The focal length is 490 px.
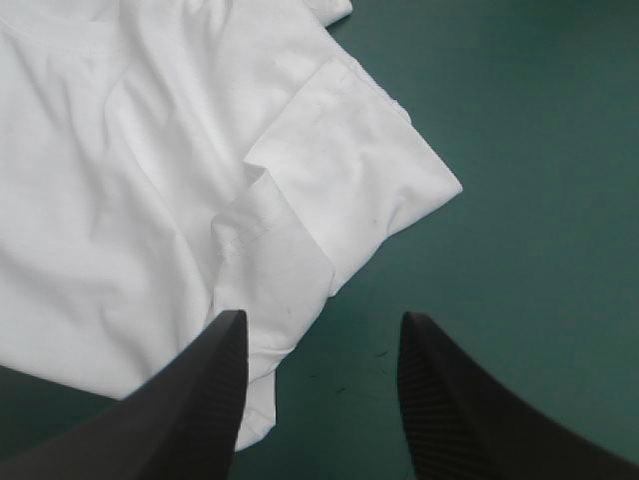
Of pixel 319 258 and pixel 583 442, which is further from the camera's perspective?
pixel 319 258

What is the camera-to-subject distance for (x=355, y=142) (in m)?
0.304

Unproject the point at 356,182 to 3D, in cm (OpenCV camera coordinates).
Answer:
(2.3, -2.1, 30.1)

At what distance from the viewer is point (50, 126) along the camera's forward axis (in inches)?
12.24

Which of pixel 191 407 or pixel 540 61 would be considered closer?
pixel 191 407

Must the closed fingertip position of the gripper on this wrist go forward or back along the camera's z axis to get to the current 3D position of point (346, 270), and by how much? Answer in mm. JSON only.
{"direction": "forward", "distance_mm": 171}

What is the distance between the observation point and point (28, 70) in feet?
1.036

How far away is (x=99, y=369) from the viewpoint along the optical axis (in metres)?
0.292

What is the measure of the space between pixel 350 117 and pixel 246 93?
0.068m

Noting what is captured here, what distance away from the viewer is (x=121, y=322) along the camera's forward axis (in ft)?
0.971

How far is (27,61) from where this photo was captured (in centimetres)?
31.7

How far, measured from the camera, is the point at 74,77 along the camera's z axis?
1.035 ft

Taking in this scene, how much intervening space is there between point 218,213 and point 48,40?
0.166 meters

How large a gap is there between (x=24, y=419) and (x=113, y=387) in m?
0.054

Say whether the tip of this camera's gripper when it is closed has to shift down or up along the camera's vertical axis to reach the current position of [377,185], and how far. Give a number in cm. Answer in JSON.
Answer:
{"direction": "up", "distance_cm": 5.1}

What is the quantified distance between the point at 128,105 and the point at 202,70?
51 millimetres

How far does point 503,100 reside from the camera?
323mm

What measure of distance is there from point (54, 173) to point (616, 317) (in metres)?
0.358

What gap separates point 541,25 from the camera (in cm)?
33.1

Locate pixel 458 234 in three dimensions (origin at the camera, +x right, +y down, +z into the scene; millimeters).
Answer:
(88, 11, 312)

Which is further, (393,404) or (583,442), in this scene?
(393,404)

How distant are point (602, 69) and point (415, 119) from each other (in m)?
0.129

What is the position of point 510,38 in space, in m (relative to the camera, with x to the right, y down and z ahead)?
(0.127, -0.118, 0.329)

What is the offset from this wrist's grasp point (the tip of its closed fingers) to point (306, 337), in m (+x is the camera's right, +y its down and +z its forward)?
(-0.009, 0.042, 0.179)

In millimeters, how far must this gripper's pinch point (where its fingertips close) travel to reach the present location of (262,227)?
152
